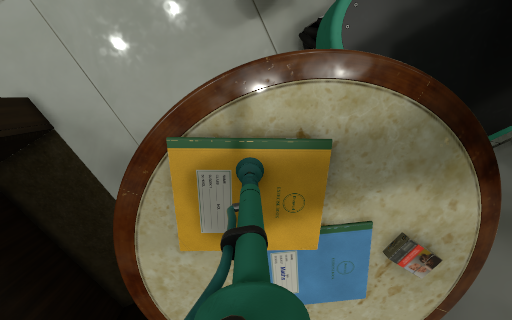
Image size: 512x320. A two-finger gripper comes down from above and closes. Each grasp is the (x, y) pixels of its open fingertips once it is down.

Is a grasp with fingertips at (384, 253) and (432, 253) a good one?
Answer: No

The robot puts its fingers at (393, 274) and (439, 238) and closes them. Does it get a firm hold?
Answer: Yes

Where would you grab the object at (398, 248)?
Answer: [[395, 267], [426, 238]]

